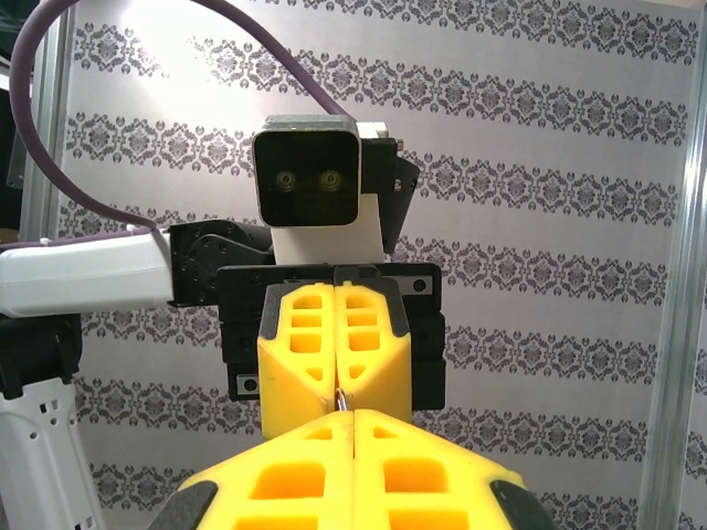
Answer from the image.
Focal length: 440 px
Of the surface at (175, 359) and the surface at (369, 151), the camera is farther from the surface at (175, 359).
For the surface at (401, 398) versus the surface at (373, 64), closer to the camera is the surface at (401, 398).
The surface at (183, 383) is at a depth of 67.4 centimeters.
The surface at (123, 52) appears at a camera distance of 65.6 centimeters.
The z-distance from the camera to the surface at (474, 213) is 70.2 centimeters.
